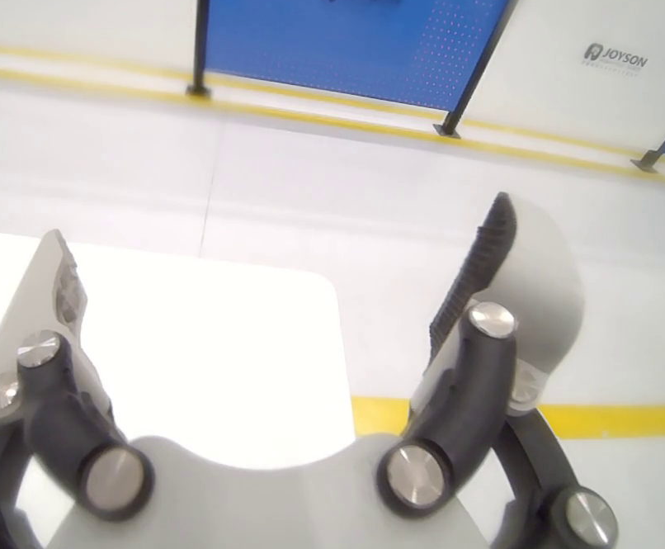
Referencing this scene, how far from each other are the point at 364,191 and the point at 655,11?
1.848 meters

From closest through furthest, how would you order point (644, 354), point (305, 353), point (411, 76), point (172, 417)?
1. point (172, 417)
2. point (305, 353)
3. point (644, 354)
4. point (411, 76)

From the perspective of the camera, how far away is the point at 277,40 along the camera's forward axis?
182.9 cm

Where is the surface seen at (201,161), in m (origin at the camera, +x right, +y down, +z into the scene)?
(-0.549, -0.466, 1.566)

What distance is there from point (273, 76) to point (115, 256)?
1842 millimetres

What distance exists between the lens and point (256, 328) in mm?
435

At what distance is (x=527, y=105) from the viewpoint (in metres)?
2.320

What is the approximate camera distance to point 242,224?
140.5cm

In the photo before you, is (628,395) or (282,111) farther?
(282,111)

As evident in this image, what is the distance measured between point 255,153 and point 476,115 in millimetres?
1412

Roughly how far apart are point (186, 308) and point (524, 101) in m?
2.488

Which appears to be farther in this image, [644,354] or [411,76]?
[411,76]

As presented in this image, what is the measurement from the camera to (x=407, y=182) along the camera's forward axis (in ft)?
6.051

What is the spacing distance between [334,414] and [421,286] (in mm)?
1085

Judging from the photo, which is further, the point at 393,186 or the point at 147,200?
the point at 393,186

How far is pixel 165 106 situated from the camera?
175.2 cm

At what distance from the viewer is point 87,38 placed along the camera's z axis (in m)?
1.693

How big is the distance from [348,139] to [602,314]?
1273 mm

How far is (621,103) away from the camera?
238.3 centimetres

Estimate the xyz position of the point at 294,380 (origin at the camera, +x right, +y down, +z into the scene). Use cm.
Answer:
(-4.0, 10.4, 41.1)

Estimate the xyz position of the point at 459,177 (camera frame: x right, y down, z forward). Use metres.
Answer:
(0.617, -0.470, 1.980)

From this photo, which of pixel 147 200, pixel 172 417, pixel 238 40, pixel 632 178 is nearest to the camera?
pixel 172 417

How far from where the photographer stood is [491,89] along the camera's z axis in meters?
2.214
